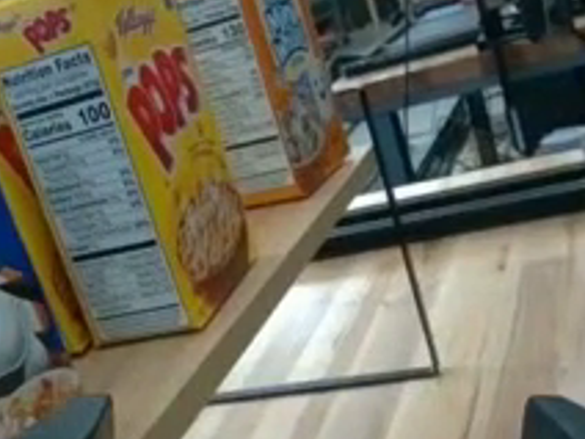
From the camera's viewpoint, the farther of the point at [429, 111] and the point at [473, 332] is the point at [429, 111].
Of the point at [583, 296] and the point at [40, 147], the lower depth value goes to the point at [40, 147].
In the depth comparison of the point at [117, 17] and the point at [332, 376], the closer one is the point at [117, 17].
